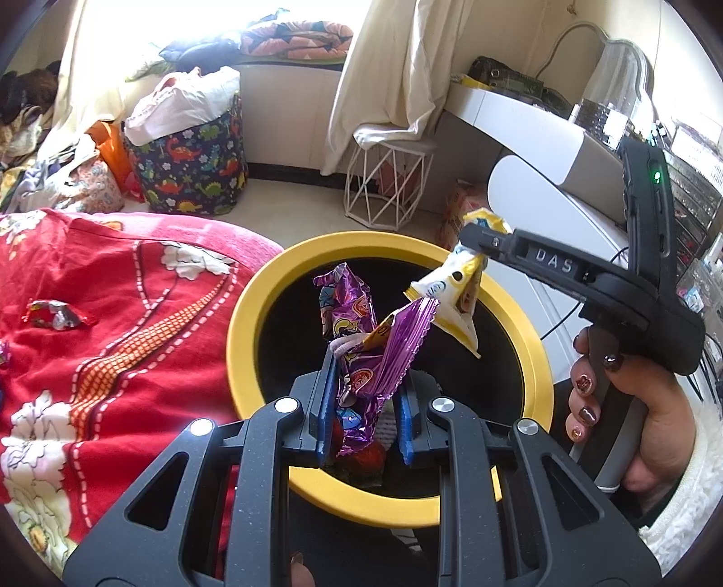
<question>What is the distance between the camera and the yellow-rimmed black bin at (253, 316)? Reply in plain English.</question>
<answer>I'd estimate 19.1 cm.</answer>
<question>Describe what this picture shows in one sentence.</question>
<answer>In a cluttered bedroom, two grippers hold shiny snack wrappers over a round bin with a yellow rim, beside a bed with a red flowered cover.</answer>
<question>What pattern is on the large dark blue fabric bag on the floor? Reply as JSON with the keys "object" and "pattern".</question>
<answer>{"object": "large dark blue fabric bag", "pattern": "colourful dinosaurs"}</answer>
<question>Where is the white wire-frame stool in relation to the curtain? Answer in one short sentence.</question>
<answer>The stool is under the end of the curtain, which rests on top of it.</answer>
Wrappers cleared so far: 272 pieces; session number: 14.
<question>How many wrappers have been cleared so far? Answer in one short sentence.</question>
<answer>So far, 272 pieces have been cleared.</answer>
